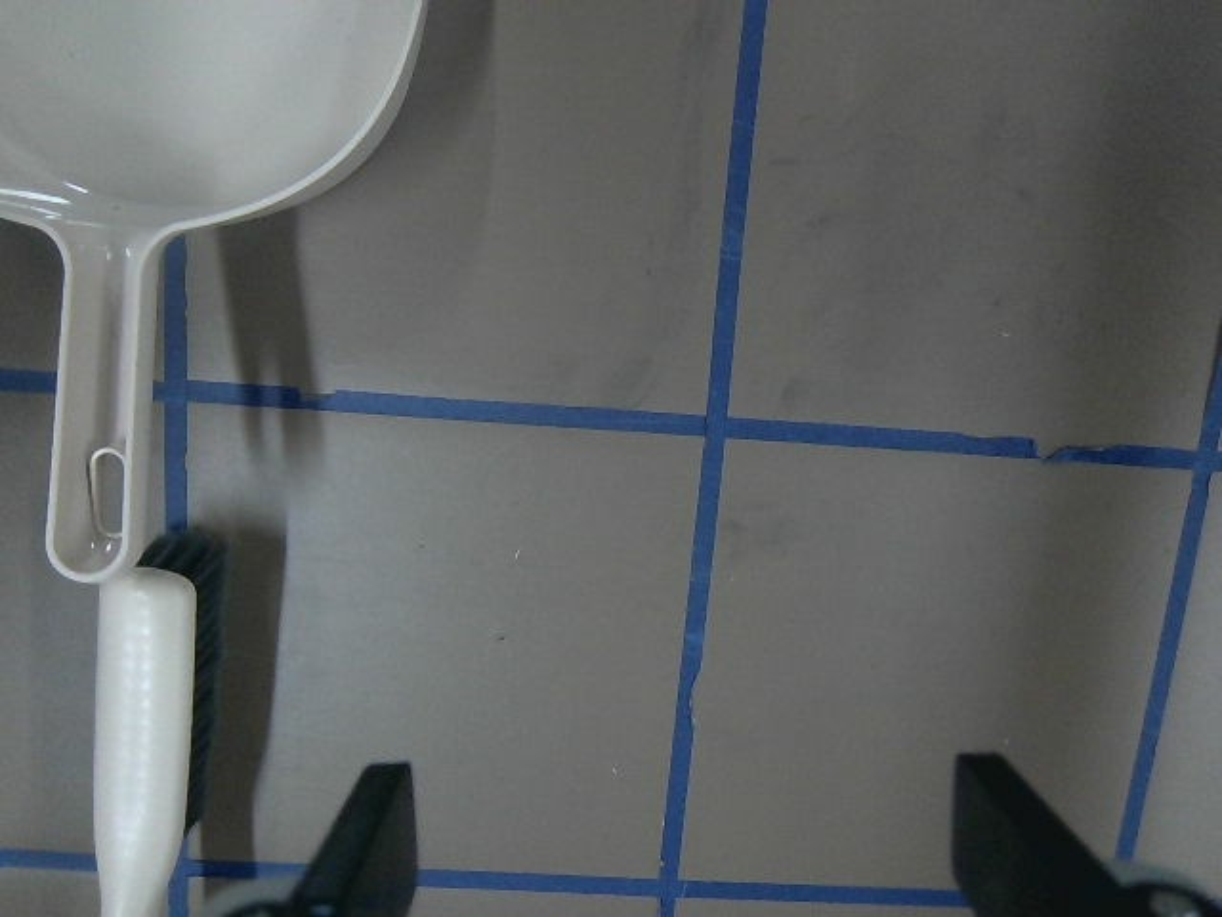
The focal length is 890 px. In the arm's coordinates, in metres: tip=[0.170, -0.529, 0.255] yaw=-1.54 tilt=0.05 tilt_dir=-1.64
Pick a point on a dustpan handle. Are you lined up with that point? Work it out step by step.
Dustpan handle: at (107, 325)
Spot straight below the gripper: (617, 528)
Error right in the picture ≈ -0.184 m
Error up in the picture ≈ 0.093 m
Picture right, in the arm's axes = (cos(yaw), sin(yaw)) = (cos(-1.54), sin(-1.54)) = (0.031, -1.000)
Picture up, in the arm's axes = (-sin(yaw), cos(yaw)) = (1.000, 0.031)
Move = error right × picture right + error up × picture up = -0.184 × (0.031, -1.000) + 0.093 × (1.000, 0.031) = (0.087, 0.187) m
New position = tip + move = (0.170, -0.529) + (0.087, 0.187) = (0.257, -0.342) m
Length of the move = √(0.087² + 0.187²) = 0.206 m
Lined up (within 0.02 m)? 0.206 ≥ 0.02, so no
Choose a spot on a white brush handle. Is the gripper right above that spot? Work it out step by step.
White brush handle: at (146, 616)
Spot straight below the gripper: (617, 528)
Error right in the picture ≈ -0.187 m
Error up in the picture ≈ -0.018 m
Picture right, in the arm's axes = (cos(yaw), sin(yaw)) = (cos(-1.54), sin(-1.54)) = (0.031, -1.000)
Picture up, in the arm's axes = (-sin(yaw), cos(yaw)) = (1.000, 0.031)
Move = error right × picture right + error up × picture up = -0.187 × (0.031, -1.000) + (-0.018) × (1.000, 0.031) = (-0.024, 0.186) m
New position = tip + move = (0.170, -0.529) + (-0.024, 0.186) = (0.146, -0.343) m
Length of the move = √((-0.024)² + 0.186²) = 0.188 m
Lined up (within 0.02 m)? 0.188 ≥ 0.02, so no
